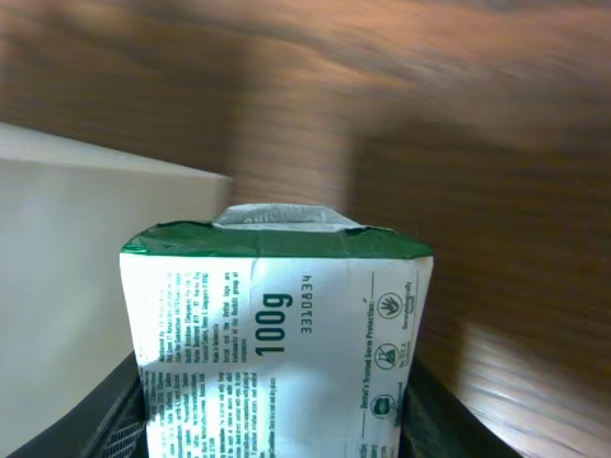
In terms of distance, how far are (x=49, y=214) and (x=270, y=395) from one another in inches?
2.54

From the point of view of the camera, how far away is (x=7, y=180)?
0.08 m

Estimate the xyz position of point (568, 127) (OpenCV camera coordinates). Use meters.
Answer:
(0.062, -0.024, 0.103)

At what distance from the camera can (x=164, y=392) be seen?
70 millimetres

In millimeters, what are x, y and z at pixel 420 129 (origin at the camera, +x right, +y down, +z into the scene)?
(32, -28, 118)

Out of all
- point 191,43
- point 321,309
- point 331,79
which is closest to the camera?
point 321,309

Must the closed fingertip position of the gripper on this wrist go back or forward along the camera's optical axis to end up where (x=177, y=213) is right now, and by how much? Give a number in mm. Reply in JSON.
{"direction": "forward", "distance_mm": 33}

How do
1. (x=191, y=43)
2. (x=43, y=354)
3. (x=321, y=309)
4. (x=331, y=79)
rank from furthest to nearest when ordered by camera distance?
(x=191, y=43)
(x=331, y=79)
(x=43, y=354)
(x=321, y=309)

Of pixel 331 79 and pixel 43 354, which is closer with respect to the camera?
pixel 43 354

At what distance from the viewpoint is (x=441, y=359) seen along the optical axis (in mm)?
118

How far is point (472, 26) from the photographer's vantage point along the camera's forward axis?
11.1cm

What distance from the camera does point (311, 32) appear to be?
13.2 cm

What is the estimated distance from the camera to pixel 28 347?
94 millimetres

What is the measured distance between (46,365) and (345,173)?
0.10 m

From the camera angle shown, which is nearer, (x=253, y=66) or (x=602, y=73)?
(x=602, y=73)

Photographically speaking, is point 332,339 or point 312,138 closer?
point 332,339

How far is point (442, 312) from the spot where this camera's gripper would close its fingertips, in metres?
0.05

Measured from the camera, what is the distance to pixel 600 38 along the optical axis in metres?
0.10

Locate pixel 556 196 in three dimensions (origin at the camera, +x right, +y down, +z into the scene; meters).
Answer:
(0.061, -0.008, 0.104)

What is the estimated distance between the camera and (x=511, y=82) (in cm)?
10.8

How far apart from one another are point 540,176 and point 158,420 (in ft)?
0.33

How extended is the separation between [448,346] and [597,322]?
0.113 feet

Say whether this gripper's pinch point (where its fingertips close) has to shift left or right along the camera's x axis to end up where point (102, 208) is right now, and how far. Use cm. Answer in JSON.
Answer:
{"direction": "left", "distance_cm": 4.4}

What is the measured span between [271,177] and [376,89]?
0.04m

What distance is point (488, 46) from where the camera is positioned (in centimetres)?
11.0

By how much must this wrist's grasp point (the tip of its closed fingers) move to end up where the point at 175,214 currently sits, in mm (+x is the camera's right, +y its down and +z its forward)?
(-33, -39, 33)
